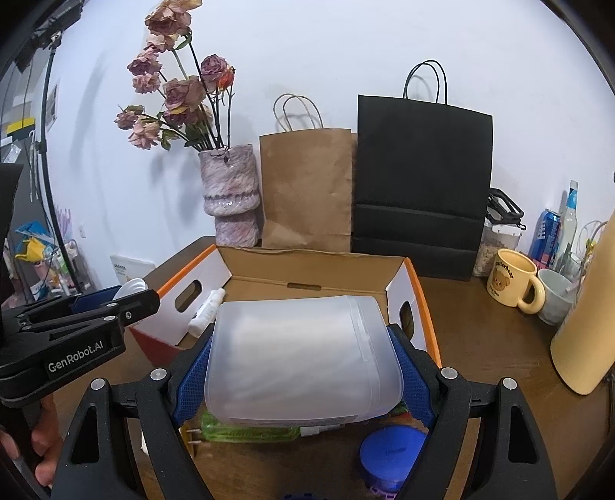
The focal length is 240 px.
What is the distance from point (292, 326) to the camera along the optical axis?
102 millimetres

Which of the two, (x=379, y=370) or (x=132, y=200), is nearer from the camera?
(x=379, y=370)

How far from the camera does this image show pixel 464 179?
32.1 cm

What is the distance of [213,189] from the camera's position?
1.476 ft

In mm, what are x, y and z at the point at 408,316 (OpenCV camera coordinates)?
(125, 67, 260)

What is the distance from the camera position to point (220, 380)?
8.3cm

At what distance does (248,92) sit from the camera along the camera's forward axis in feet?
1.463

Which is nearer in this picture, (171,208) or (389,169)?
(389,169)

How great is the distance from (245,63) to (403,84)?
367mm

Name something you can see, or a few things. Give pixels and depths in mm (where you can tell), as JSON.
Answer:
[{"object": "blue round lid", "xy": [392, 454], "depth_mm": 131}, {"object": "frosted container", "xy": [304, 358], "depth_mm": 91}, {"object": "cream bottle", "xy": [588, 327]}, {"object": "cardboard box", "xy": [413, 277], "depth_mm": 285}]

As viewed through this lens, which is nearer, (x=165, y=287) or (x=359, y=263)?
(x=165, y=287)

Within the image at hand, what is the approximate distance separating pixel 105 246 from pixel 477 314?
148.1cm

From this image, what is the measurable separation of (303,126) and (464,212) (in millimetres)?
374

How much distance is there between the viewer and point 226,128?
500mm

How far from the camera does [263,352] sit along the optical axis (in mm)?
93

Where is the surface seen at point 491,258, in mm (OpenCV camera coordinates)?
(379, -5, 366)

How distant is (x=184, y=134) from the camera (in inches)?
16.89

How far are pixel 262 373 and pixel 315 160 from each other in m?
0.428
